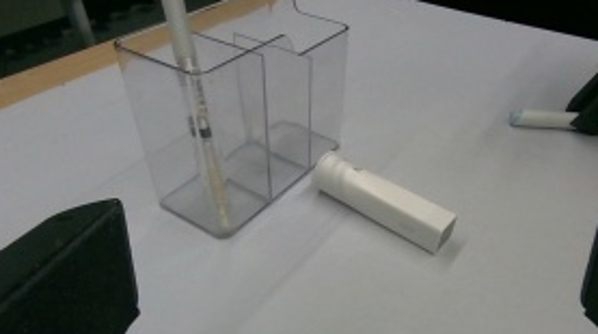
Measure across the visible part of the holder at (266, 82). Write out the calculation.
Real size ≈ 13.3 cm
Edge pixels: (144, 148), (344, 74)
Size in pixels = √((344 − 144)² + (148 − 74)²) = 213 px
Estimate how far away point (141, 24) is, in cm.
212.6
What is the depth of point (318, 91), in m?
0.288
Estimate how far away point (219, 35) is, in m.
0.279
